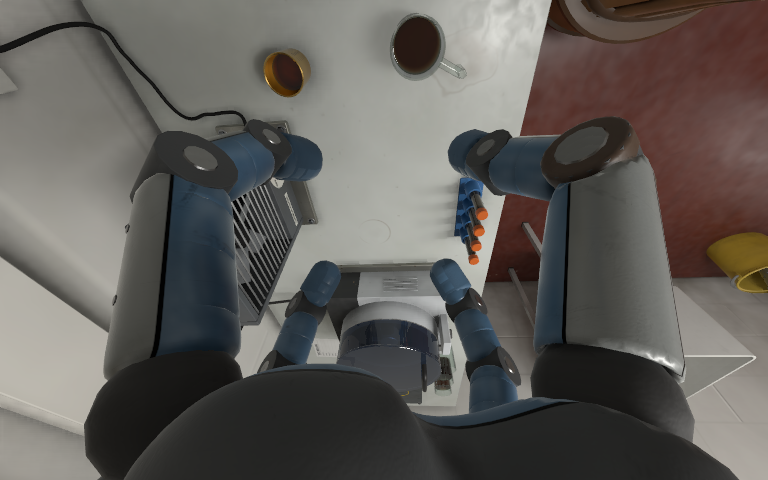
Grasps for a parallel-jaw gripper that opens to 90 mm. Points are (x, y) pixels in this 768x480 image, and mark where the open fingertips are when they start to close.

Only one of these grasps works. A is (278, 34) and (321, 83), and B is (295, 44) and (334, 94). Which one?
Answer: A

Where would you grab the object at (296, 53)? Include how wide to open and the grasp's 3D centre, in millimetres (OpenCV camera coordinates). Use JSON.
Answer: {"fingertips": [[293, 68], [314, 56]], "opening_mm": 39, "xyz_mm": [-124, -274, 429]}

